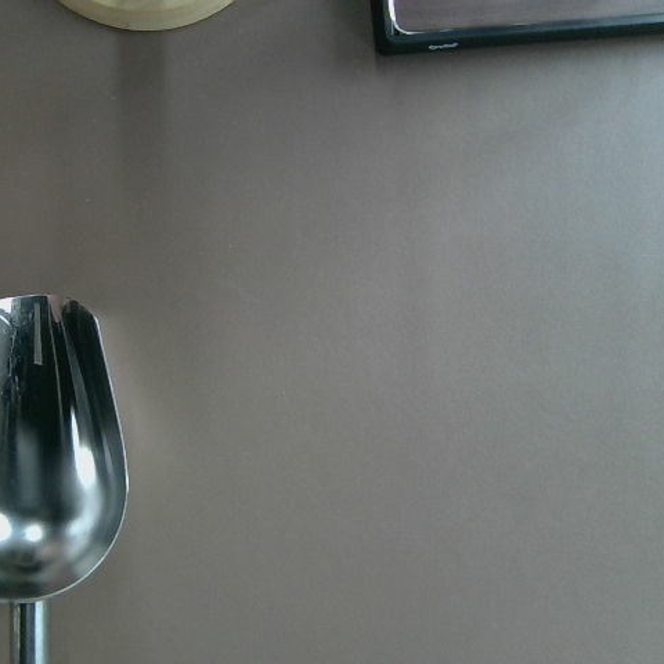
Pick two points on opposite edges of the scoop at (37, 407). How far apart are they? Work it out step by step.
Physical size ~ 14.9 cm
Endpoints: (4, 603), (57, 297)
Size in pixels = sqrt((57 - 4)**2 + (603 - 297)**2) = 311 px
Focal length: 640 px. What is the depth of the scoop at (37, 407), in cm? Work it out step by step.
Depth = focal length * physical size / size in pixels = 640 * 14.9 / 311 = 30.7 cm
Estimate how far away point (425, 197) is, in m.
0.352
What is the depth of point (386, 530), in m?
0.354
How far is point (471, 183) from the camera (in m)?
0.353
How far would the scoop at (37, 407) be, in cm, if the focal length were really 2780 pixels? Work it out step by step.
Depth = focal length * physical size / size in pixels = 2780 * 14.9 / 311 = 133.2 cm
